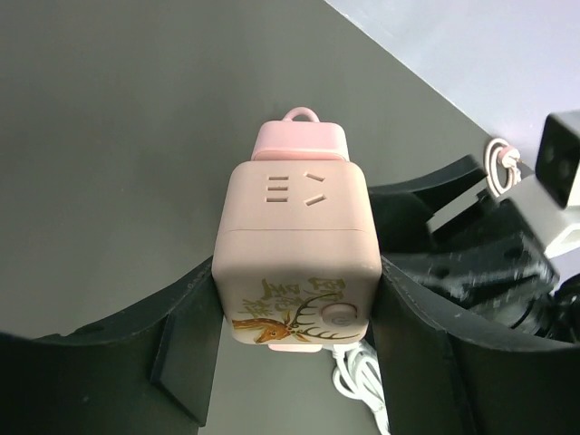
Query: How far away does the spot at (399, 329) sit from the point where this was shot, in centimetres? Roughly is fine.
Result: 10
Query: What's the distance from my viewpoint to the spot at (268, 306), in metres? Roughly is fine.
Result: 0.12
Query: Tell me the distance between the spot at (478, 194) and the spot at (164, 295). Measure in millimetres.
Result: 199
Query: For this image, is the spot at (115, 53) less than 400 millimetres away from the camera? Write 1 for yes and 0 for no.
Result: 1
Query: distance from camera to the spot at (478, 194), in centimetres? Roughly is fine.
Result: 22
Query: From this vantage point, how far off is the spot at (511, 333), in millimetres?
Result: 70
